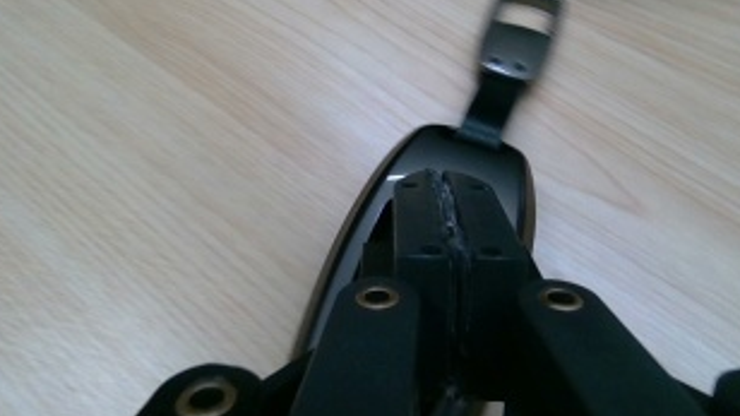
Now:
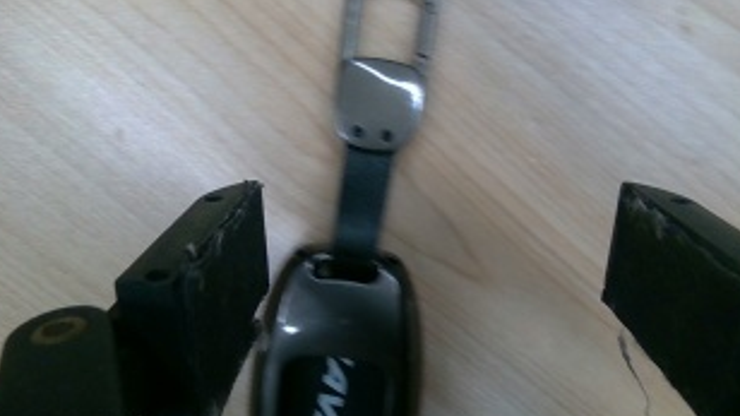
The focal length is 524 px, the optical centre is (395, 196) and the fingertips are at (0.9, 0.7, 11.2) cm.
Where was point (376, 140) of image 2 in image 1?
[511, 69]
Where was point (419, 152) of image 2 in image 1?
[552, 106]
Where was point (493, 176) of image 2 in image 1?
[625, 124]
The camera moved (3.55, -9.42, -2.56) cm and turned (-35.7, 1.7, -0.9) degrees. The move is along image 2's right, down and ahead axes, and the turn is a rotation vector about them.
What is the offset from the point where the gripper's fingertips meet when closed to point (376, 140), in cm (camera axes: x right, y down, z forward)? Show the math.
Match in image 1: (511, 69)
Lens distortion: small
With the camera's turn undone = (511, 69) rotated by (35.7, -1.7, 0.9) degrees = (553, -407)
Parallax in y = -407 − 140 = -547 px
Pixels from centre = -407 − 196 = -603 px
Depth = (focal length × move down − pixels from centre × move ahead) ÷ parallax = (524 × (-9.42) − (-603) × (-2.56)) ÷ (-547) = (-4936.08 − 1543.68) ÷ (-547) = -6479.76 ÷ (-547) = 11.8 cm
Right of the camera = (x − centre x) × depth ÷ focal length = (376 − 395) × 11.8 ÷ 524 = -0.4 cm
Down from the camera = (y − centre y) × depth ÷ focal length = (140 − 196) × 11.8 ÷ 524 = -1.3 cm
Offset = (right, down, depth) − fingertips = (-0.4, -1.3, 11.8) − (0.9, 0.7, 11.2) = (-1.3, -2.0, 0.6) cm
Is that point where the fingertips would close? maybe
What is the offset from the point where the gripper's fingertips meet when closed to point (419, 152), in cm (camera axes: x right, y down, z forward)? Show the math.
Match in image 1: (552, 106)
Lens distortion: small
With the camera's turn undone = (552, 106) rotated by (35.7, -1.7, 0.9) degrees = (599, -328)
Parallax in y = -328 − 152 = -480 px
Pixels from centre = -328 − 196 = -524 px
Depth = (focal length × move down − pixels from centre × move ahead) ÷ parallax = (524 × (-9.42) − (-524) × (-2.56)) ÷ (-480) = (-4936.08 − 1341.44) ÷ (-480) = -6277.52 ÷ (-480) = 13.1 cm
Right of the camera = (x − centre x) × depth ÷ focal length = (419 − 395) × 13.1 ÷ 524 = 0.6 cm
Down from the camera = (y − centre y) × depth ÷ focal length = (152 − 196) × 13.1 ÷ 524 = -1.1 cm
Offset = (right, down, depth) − fingertips = (0.6, -1.1, 13.1) − (0.9, 0.7, 11.2) = (-0.3, -1.8, 1.9) cm
Is that point where the fingertips would close? no
